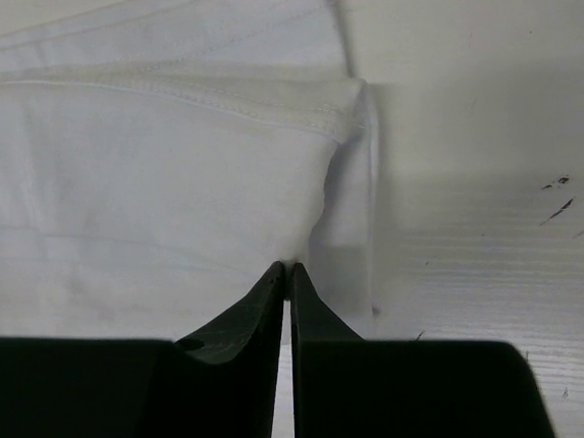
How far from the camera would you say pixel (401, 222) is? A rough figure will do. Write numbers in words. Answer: seven inches
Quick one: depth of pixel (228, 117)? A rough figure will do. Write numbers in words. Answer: seven inches
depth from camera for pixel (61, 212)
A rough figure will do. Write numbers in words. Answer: seven inches
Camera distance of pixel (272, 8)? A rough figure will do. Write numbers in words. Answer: seven inches
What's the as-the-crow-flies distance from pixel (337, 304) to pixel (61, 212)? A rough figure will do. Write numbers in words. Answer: five inches
